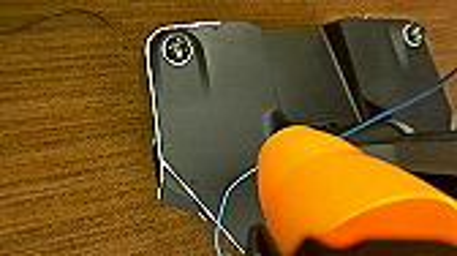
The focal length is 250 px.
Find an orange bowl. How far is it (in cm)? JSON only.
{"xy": [346, 194], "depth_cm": 11.7}
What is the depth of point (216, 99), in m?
0.438
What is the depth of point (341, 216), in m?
0.110
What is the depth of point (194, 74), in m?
0.439
